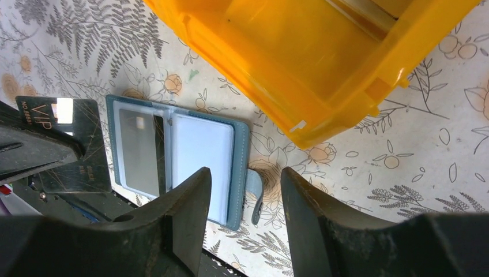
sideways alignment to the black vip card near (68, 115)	Left by 5.2 inches
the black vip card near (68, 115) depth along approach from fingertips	2.0 inches
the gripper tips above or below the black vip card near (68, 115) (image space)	Below
